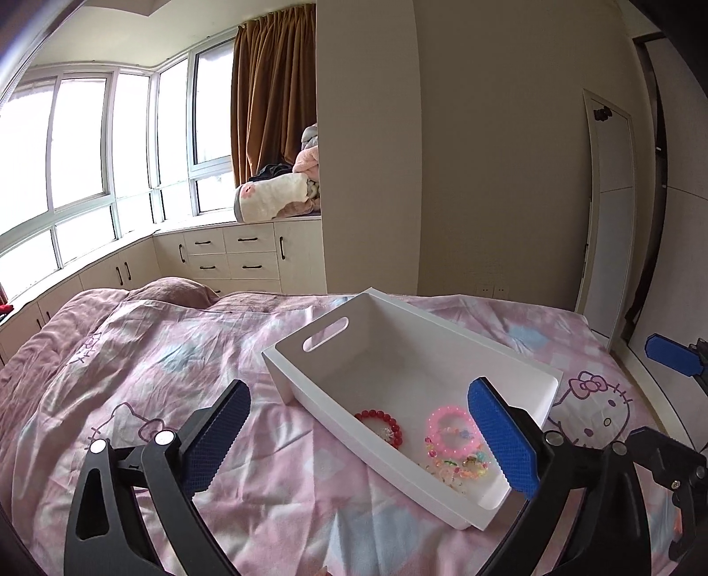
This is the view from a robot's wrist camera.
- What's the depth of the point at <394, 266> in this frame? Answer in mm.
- 1055 millimetres
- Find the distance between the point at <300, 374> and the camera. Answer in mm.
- 268 millimetres
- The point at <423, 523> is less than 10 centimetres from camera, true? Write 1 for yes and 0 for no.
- 0
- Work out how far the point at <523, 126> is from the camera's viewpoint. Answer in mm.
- 775 millimetres
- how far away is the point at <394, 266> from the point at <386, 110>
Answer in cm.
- 60.0 centimetres
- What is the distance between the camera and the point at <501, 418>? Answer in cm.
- 8.0 centimetres
